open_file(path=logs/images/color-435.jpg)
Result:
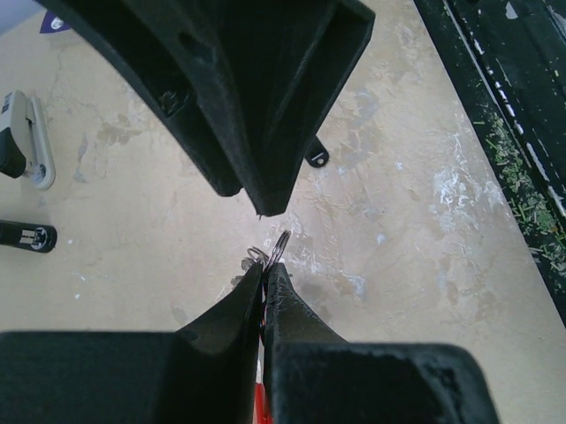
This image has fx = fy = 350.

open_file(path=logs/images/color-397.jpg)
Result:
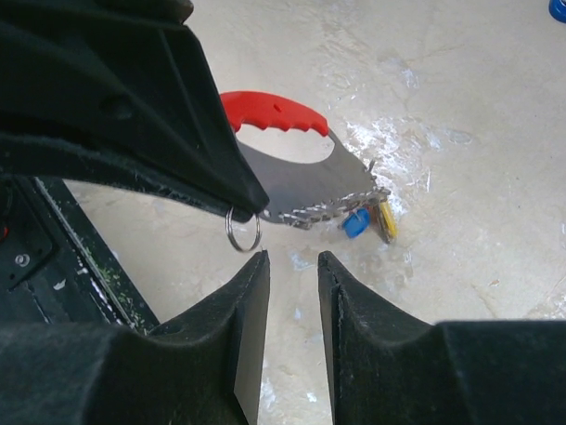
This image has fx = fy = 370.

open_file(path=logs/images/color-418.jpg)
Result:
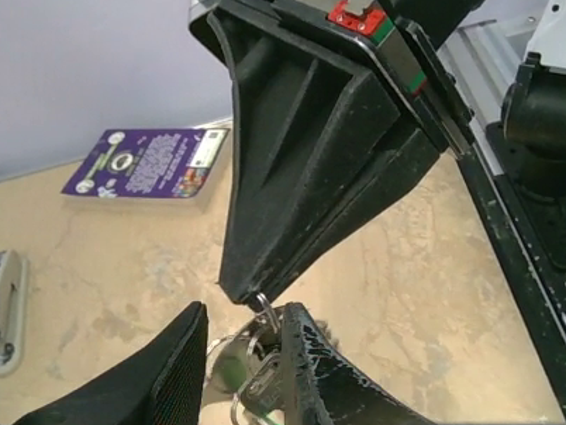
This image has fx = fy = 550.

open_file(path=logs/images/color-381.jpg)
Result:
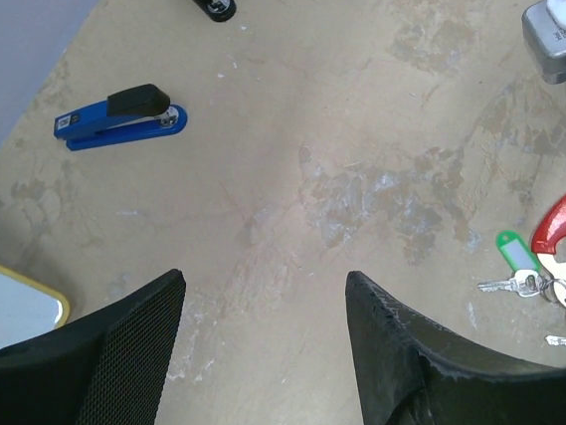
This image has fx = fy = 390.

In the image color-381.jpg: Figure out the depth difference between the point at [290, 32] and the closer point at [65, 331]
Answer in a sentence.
My estimate is 38.6 cm.
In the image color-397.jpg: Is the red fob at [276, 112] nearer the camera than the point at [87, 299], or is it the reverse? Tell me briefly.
the red fob at [276, 112]
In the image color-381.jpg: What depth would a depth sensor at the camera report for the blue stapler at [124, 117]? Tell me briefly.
Roughly 42.3 cm from the viewpoint.
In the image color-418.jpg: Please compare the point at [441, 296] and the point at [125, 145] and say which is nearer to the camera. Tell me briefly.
The point at [441, 296], it seems.
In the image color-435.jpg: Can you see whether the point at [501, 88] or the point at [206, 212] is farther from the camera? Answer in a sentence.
The point at [206, 212] is more distant.
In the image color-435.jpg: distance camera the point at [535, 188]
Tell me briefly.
29.4 cm or so.
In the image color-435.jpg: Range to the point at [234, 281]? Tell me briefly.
Roughly 35.0 cm from the viewpoint.
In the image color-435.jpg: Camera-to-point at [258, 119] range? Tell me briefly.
About 10.8 cm.
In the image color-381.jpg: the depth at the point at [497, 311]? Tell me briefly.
Roughly 35.0 cm from the viewpoint.
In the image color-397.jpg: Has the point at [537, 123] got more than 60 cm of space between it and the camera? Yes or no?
no
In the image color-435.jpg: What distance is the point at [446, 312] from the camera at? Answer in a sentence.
Its depth is about 28.4 cm.
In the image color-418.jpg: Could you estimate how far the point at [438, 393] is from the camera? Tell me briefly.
About 44.6 cm from the camera.
